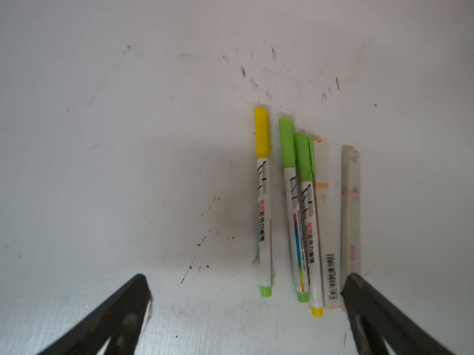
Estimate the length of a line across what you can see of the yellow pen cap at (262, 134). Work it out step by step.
Physical span ≈ 4.1 cm
Opposite edges: (261, 107), (264, 157)
Span in the image = √((264 - 261)² + (157 - 107)²) = 50 px
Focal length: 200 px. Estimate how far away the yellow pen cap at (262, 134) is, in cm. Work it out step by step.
Distance = focal length · physical span / span in the image = 200 · 4.1 / 50 = 16.4 cm
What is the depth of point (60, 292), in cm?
13.0
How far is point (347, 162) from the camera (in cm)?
18.5
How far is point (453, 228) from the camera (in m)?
0.20
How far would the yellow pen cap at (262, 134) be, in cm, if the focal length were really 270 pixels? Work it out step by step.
Distance = focal length · physical span / span in the image = 270 · 4.1 / 50 = 22.1 cm
